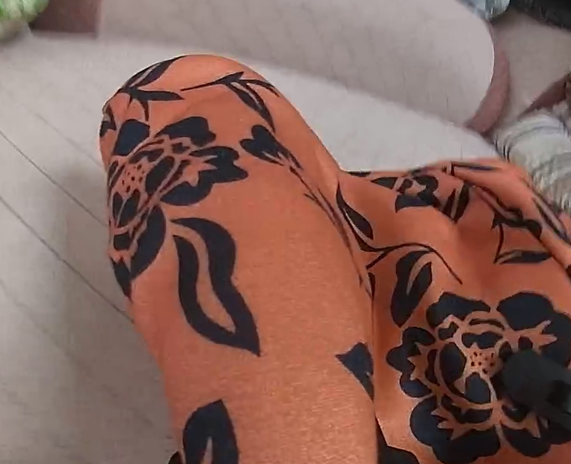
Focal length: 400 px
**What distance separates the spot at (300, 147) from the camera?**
0.158 meters

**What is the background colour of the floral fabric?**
The background colour of the fabric is orange.

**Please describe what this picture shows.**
The picture shows a close view of patterned fabric with a floral design, set against a pale surface marked with thin lines, with a dark object partly visible at the right edge.

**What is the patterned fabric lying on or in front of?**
A pale surface with thin lines

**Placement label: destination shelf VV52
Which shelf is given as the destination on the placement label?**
The destination given on the label is shelf VV52.

